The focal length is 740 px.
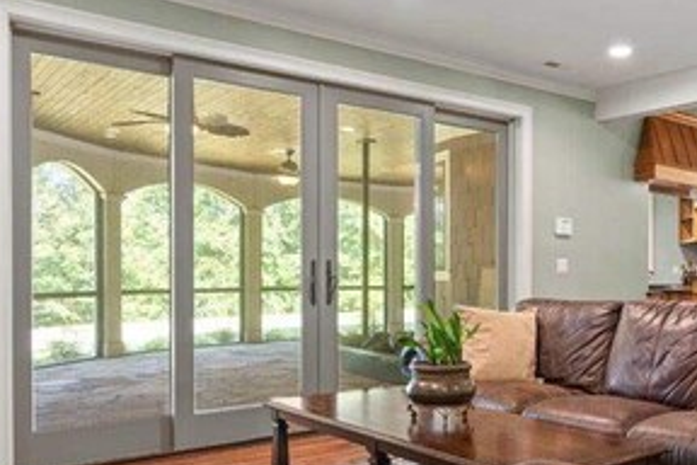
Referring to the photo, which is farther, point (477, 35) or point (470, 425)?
point (477, 35)

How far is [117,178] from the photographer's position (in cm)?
416

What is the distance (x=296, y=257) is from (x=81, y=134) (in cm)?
134

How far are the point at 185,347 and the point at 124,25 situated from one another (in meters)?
1.72

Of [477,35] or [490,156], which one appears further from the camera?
[490,156]

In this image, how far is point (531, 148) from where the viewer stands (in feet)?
18.6

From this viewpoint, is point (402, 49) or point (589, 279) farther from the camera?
point (589, 279)

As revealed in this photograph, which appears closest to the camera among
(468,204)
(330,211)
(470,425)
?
(470,425)

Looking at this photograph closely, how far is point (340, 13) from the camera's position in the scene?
4.50 m

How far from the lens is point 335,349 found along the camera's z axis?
471cm

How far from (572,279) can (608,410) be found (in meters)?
3.05

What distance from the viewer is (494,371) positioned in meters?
3.76

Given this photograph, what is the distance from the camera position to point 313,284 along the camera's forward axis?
15.3 ft

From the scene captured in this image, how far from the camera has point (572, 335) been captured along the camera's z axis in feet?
12.4

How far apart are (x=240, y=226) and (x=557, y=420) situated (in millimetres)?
2253

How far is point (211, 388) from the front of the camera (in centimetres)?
435

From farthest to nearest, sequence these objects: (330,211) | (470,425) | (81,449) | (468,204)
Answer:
(468,204) → (330,211) → (81,449) → (470,425)

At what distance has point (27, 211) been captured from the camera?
390 centimetres

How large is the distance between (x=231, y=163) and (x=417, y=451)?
8.85 feet

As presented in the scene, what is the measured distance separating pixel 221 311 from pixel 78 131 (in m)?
1.20

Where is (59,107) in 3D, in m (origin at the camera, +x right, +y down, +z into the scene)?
(-1.43, -0.62, 4.06)

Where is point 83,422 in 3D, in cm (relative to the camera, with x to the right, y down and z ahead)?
(-133, 99, 399)

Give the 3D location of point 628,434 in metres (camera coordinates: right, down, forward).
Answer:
(1.10, 0.79, 2.71)
